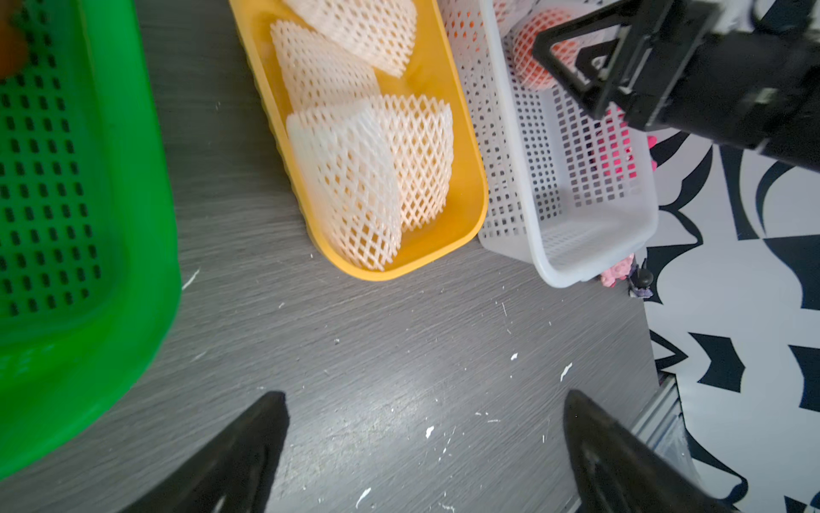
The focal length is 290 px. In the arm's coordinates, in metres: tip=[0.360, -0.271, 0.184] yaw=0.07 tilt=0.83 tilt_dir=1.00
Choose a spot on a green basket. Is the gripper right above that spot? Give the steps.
Green basket: at (89, 268)
Going straight down, the gripper lands at: (307, 343)
Error right in the image: about -0.126 m
Error up in the image: about 0.050 m
Image right, in the arm's axes = (cos(yaw), sin(yaw)) = (cos(0.07), sin(0.07)) = (0.998, 0.070)
Image up, in the arm's axes = (-sin(yaw), cos(yaw)) = (-0.070, 0.998)
Move = error right * image right + error up * image up = -0.126 * (0.998, 0.070) + 0.050 * (-0.070, 0.998) = (-0.129, 0.041) m
Target = tip + move = (0.360, -0.271) + (-0.129, 0.041) = (0.231, -0.230) m
Length of the move = sqrt((-0.129)^2 + 0.041^2) = 0.135 m
Lined up (within 0.02 m)? 0.135 >= 0.02, so no
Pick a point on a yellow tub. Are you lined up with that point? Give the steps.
Yellow tub: at (431, 77)
Going straight down, the gripper lands at: (307, 343)
Error right in the image: about 0.079 m
Error up in the image: about 0.215 m
Image right, in the arm's axes = (cos(yaw), sin(yaw)) = (cos(0.07), sin(0.07)) = (0.998, 0.070)
Image up, in the arm's axes = (-sin(yaw), cos(yaw)) = (-0.070, 0.998)
Move = error right * image right + error up * image up = 0.079 * (0.998, 0.070) + 0.215 * (-0.070, 0.998) = (0.064, 0.220) m
Target = tip + move = (0.360, -0.271) + (0.064, 0.220) = (0.424, -0.051) m
Length of the move = sqrt(0.064^2 + 0.220^2) = 0.229 m
Lined up (within 0.02 m)? 0.229 >= 0.02, so no
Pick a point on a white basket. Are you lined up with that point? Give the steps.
White basket: at (570, 218)
Going straight down, the gripper lands at: (307, 343)
Error right in the image: about 0.358 m
Error up in the image: about 0.142 m
Image right, in the arm's axes = (cos(yaw), sin(yaw)) = (cos(0.07), sin(0.07)) = (0.998, 0.070)
Image up, in the arm's axes = (-sin(yaw), cos(yaw)) = (-0.070, 0.998)
Move = error right * image right + error up * image up = 0.358 * (0.998, 0.070) + 0.142 * (-0.070, 0.998) = (0.347, 0.167) m
Target = tip + move = (0.360, -0.271) + (0.347, 0.167) = (0.707, -0.104) m
Length of the move = sqrt(0.347^2 + 0.167^2) = 0.385 m
Lined up (within 0.02 m)? 0.385 >= 0.02, so no
